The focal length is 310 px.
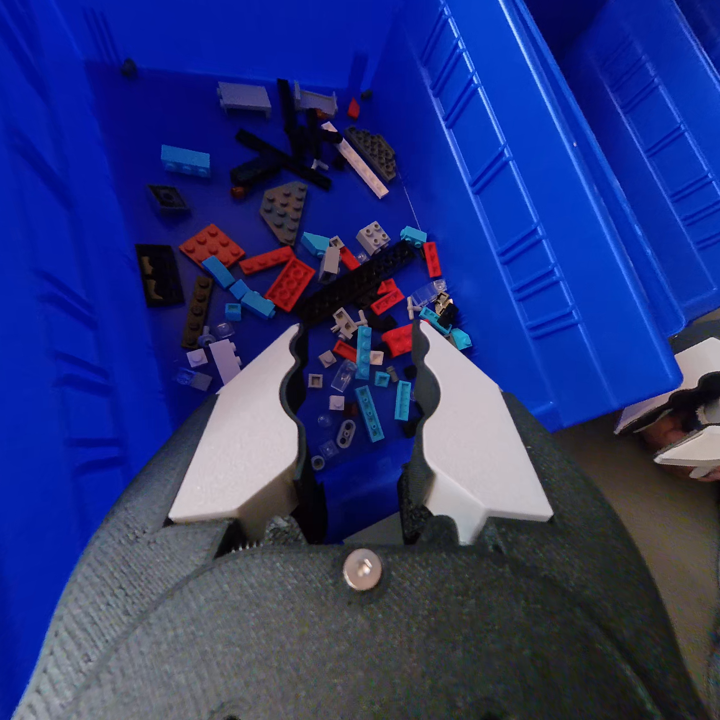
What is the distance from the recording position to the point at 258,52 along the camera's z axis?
199mm

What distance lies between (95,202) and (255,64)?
0.492ft

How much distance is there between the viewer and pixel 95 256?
0.121 meters

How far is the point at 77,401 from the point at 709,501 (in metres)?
0.442

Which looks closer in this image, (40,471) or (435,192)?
(40,471)

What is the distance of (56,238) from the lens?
0.098 metres

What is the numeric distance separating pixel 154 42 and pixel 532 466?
0.281 m

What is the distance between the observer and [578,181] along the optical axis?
0.455ft

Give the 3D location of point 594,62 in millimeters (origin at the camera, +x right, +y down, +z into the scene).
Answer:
(219, -276, 286)

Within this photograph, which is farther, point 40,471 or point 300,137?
point 300,137

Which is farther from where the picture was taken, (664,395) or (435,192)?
(435,192)

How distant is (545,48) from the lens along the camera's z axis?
0.153 m

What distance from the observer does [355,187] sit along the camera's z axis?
21.9 cm

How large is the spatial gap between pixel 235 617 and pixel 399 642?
0.079 ft

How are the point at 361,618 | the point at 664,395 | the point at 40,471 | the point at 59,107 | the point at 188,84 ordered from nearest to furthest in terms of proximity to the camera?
the point at 361,618 < the point at 40,471 < the point at 59,107 < the point at 664,395 < the point at 188,84

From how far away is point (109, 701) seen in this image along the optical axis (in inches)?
1.51

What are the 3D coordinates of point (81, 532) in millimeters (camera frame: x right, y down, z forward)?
(-65, 41, 73)

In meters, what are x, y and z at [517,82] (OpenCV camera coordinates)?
(0.077, -0.136, 0.151)

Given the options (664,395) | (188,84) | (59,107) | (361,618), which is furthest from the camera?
(188,84)

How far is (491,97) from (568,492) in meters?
0.196

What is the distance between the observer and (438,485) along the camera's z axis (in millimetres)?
69

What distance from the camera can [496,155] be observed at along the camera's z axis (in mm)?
166
